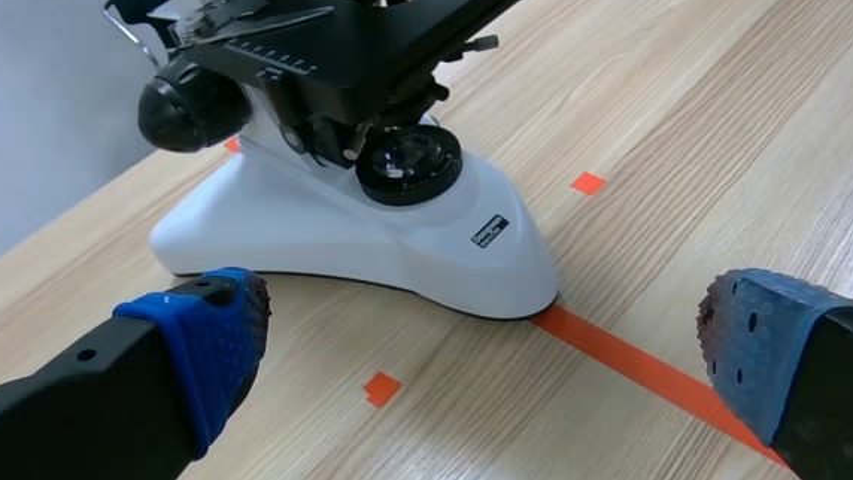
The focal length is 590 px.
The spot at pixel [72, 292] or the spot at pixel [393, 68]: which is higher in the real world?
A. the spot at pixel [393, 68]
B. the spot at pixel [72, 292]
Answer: A
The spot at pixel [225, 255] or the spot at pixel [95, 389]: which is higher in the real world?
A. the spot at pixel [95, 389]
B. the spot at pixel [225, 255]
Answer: A
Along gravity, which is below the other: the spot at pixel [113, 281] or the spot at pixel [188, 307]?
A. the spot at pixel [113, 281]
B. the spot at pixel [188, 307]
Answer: A
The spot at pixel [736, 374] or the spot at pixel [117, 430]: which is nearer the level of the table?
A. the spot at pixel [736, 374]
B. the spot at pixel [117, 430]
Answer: A
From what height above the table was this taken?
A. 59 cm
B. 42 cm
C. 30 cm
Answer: C
